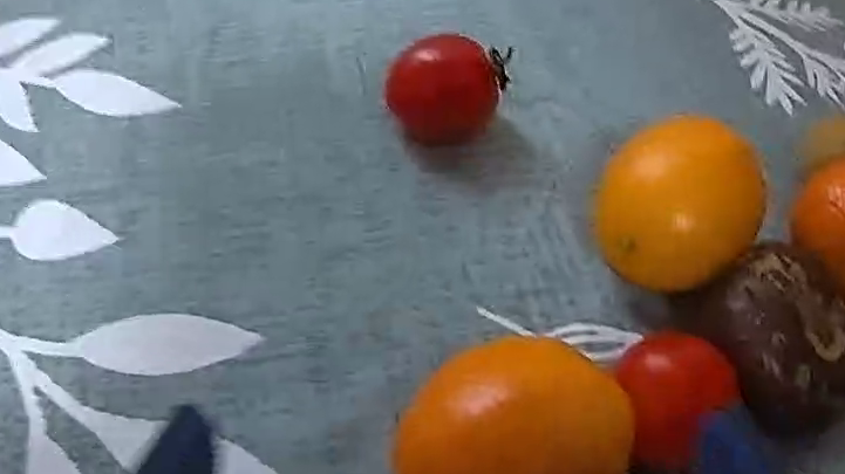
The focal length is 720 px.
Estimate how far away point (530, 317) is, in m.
0.160
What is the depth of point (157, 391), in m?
0.138
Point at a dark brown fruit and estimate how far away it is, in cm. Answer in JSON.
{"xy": [783, 337], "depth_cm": 13.5}
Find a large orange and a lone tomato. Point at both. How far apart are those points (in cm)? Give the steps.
Large orange: at (513, 448), depth ≈ 10.5 cm
Lone tomato: at (445, 88), depth ≈ 17.9 cm
Gap across the image ≈ 6.9 cm
Depth gap = 17.9 - 10.5 = 7.4 cm
Straight-line distance = √(gap across the image² + depth gap²) = √(6.9² + 7.4²) = 10.1 cm
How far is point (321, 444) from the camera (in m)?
0.136
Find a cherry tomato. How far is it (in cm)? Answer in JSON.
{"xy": [677, 396], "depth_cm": 12.5}
